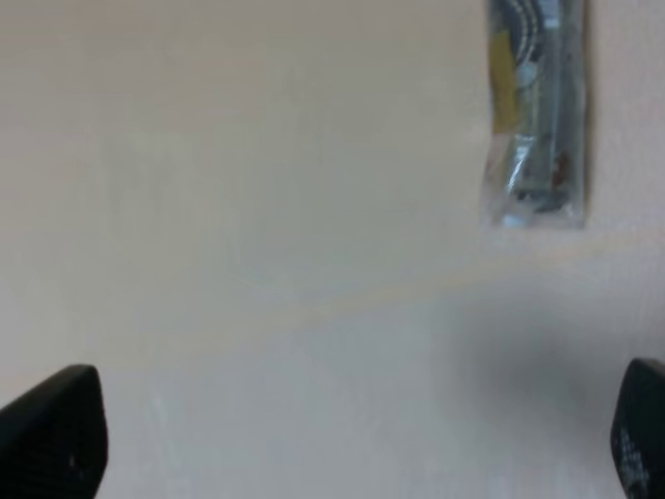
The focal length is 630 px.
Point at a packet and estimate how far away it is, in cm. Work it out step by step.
Position in the image: (535, 115)
Edge pixels: (492, 113), (585, 114)
Size in the image = sqrt((585 - 492)^2 + (114 - 113)^2) = 93 px
Real size: about 3.7 cm
Distance = focal length * real size / size in the image = 630 * 3.7 / 93 = 25.1 cm
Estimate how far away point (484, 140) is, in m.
0.28
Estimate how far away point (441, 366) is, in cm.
29.7
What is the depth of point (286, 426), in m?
0.31
